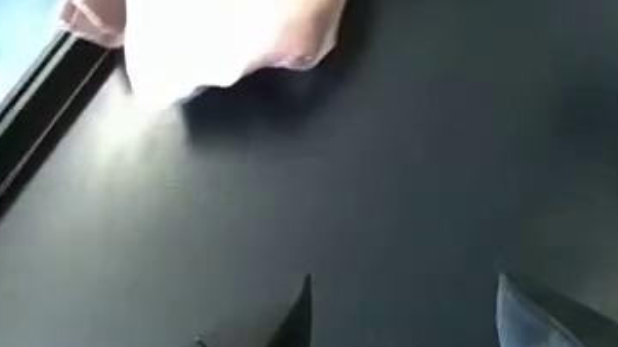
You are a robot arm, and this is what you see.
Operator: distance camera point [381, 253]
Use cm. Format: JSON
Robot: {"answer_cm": 21.4}
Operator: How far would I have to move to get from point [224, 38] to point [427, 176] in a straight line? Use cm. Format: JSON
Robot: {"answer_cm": 11.2}
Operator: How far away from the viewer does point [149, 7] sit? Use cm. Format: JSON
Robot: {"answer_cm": 27.5}
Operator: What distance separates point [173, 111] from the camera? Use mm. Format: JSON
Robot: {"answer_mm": 302}
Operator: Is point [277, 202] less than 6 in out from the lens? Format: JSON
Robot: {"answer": false}
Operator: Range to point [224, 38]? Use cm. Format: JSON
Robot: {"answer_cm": 25.8}
